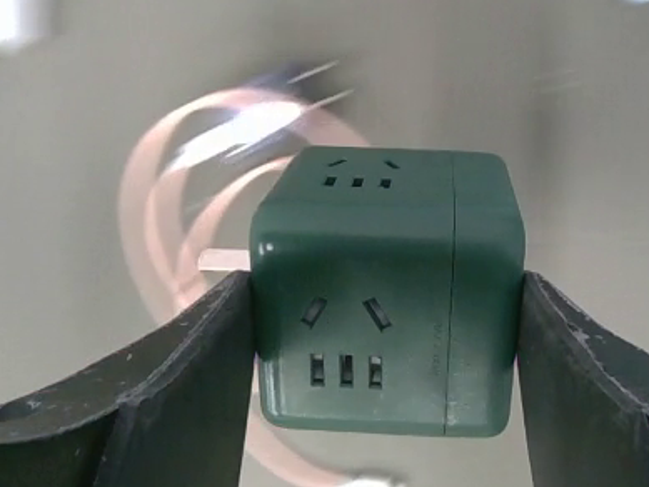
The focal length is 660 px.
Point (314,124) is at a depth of 28 centimeters.
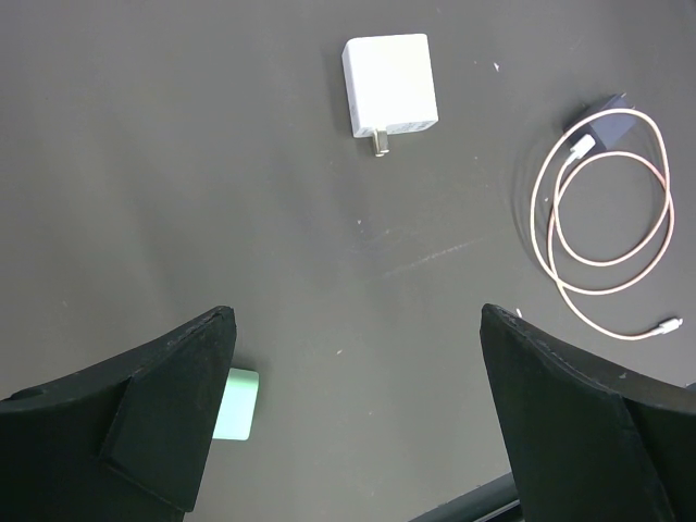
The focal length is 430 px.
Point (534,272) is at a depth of 33 centimeters.
